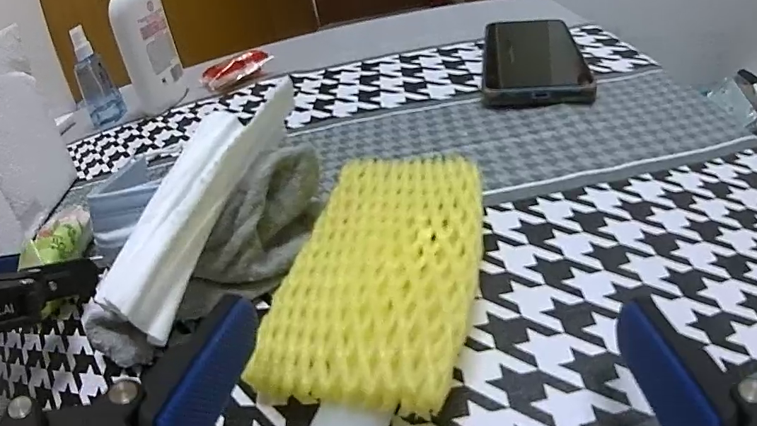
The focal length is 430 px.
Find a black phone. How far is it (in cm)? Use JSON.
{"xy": [538, 64], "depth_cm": 30.0}
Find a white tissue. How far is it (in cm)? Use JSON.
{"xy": [188, 216], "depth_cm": 13.8}
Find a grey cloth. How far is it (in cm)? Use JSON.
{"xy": [273, 216], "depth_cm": 16.8}
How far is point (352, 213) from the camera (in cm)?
16.9
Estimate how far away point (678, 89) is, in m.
0.270
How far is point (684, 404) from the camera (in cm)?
6.8
